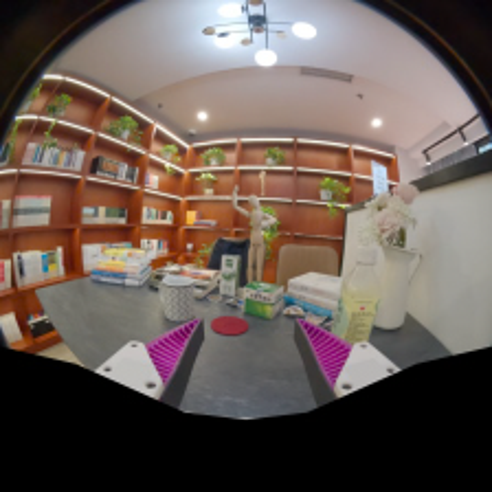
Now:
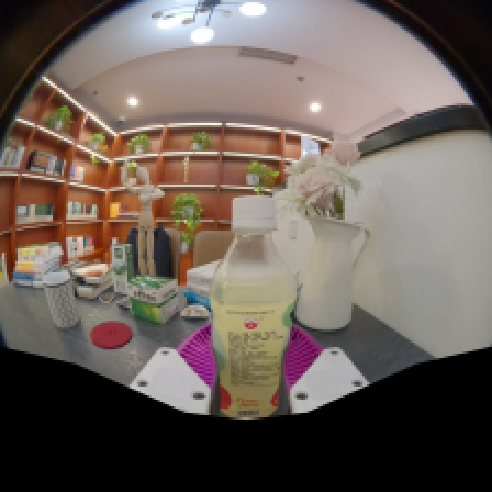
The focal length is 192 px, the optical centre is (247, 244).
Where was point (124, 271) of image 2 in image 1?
[232, 277]
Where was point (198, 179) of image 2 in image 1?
[274, 192]
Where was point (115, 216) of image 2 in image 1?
[191, 223]
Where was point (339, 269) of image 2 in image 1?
[399, 283]
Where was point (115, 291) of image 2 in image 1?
[221, 293]
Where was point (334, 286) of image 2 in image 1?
[395, 296]
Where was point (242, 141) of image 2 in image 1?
[314, 157]
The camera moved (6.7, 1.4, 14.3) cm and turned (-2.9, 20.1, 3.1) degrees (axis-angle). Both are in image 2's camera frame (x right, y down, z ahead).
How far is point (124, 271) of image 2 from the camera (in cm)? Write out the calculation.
Same point in image 1: (232, 277)
Lens distortion: too large to triangulate
Depth ≈ 41.1 cm
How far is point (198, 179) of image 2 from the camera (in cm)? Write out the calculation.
Same point in image 1: (274, 192)
Lens distortion: too large to triangulate
Depth ≈ 230.2 cm
